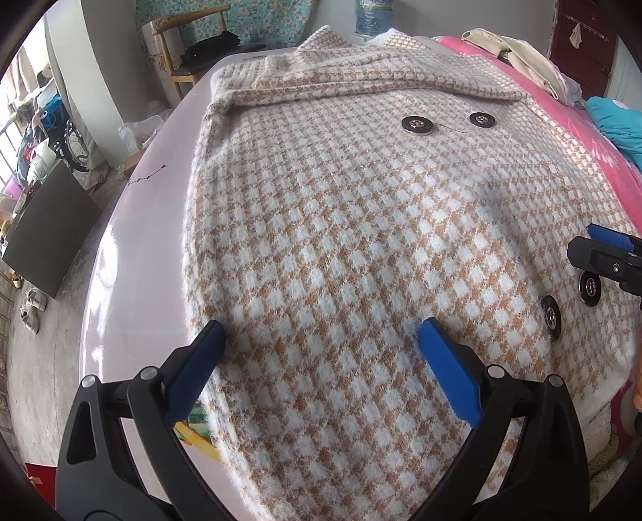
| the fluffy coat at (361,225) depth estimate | 132 mm |
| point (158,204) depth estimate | 168 mm |
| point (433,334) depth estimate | 93 mm |
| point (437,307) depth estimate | 108 mm |
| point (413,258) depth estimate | 121 mm |
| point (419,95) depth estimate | 209 mm |
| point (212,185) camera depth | 150 mm |
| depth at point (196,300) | 111 mm |
